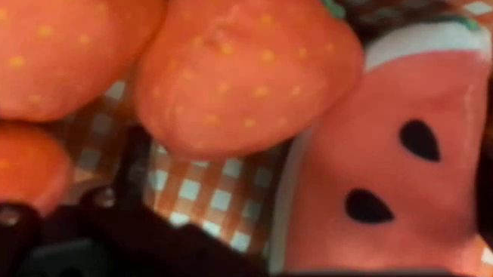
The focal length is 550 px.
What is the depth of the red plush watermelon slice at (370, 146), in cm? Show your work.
Actual span ≈ 4.5 cm
Edge pixels: (293, 142), (479, 153)
Span in the image = sqrt((479 - 293)^2 + (153 - 142)^2) = 186 px
Distance = focal length * actual span / span in the image = 550 * 4.5 / 186 = 13.3 cm
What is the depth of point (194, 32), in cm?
13.4
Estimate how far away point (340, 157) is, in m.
0.141
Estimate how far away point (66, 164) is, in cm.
14.7
